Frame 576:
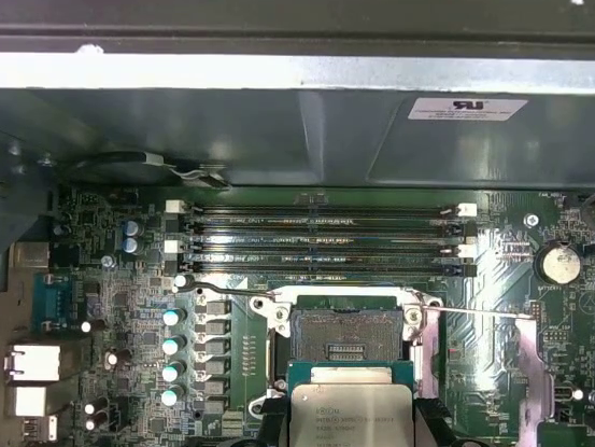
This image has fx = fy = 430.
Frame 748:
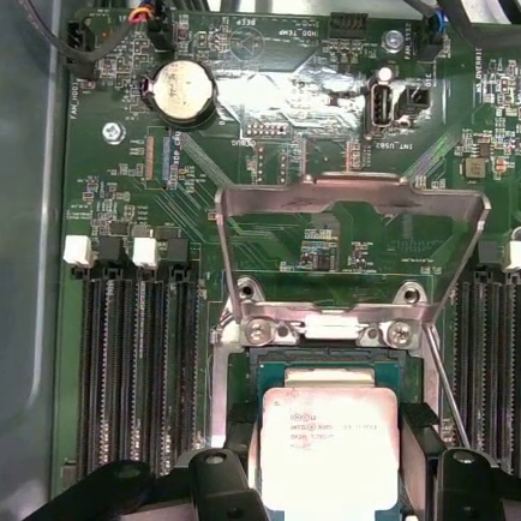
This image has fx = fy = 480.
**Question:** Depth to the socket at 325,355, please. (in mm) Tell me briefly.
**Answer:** It's 157 mm away.

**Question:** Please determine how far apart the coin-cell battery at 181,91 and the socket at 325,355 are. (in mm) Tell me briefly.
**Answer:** Straight line: 100 mm.

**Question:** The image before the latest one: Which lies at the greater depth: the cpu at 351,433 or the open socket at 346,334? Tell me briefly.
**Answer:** That would be the open socket.

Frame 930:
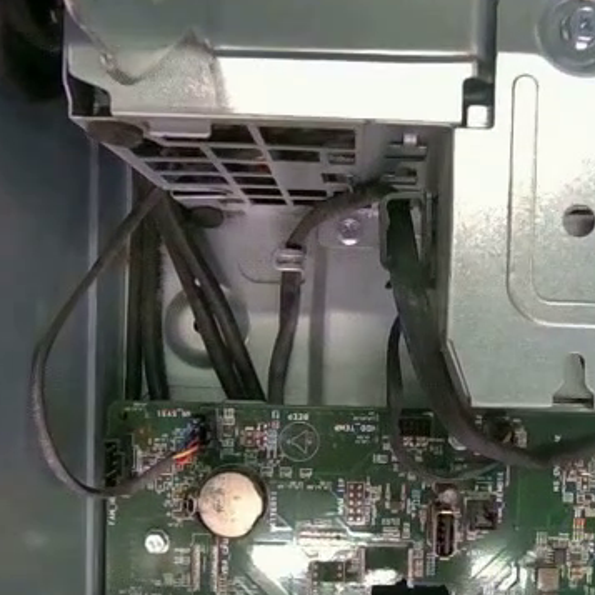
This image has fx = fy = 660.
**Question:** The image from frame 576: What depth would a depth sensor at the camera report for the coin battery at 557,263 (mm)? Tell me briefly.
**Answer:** Its depth is about 225 mm.

